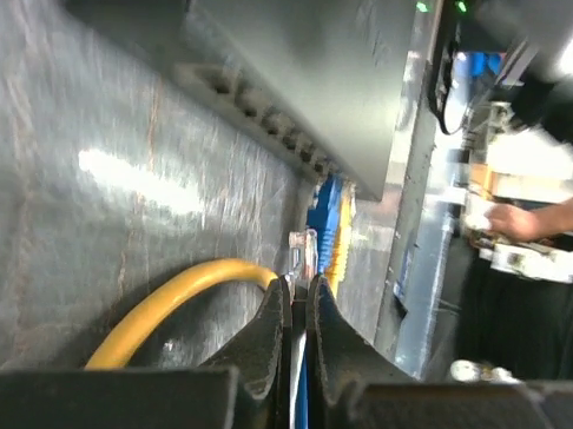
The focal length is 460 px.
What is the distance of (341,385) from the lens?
0.224 feet

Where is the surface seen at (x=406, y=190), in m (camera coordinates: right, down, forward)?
(0.110, -0.022, 0.421)

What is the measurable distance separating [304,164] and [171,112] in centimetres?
6.7

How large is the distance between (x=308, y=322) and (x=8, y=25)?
0.256 ft

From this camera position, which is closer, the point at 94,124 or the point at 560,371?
the point at 94,124

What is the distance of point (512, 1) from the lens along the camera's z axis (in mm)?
92

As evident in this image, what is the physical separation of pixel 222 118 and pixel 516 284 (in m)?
0.979

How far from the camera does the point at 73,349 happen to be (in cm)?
9.1

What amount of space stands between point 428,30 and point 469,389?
43.3cm

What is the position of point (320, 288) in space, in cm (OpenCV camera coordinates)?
(1.0, 2.1, 13.1)

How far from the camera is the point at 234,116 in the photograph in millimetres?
125

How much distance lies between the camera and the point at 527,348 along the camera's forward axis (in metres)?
0.872

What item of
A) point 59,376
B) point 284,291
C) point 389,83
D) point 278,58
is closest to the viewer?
point 59,376

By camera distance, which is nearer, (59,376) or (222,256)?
(59,376)

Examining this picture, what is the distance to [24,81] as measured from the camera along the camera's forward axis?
0.075m

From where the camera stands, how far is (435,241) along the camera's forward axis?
2.408 ft

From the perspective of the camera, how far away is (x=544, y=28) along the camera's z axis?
0.288 ft

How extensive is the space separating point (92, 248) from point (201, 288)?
0.110 feet

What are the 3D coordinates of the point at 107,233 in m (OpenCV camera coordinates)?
(-0.036, 0.004, 0.096)

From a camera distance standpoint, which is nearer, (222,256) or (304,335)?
(304,335)

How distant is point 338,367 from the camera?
0.259 feet

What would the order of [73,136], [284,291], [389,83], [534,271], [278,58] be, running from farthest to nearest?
1. [534,271]
2. [389,83]
3. [284,291]
4. [278,58]
5. [73,136]

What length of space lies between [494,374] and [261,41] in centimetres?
93.6
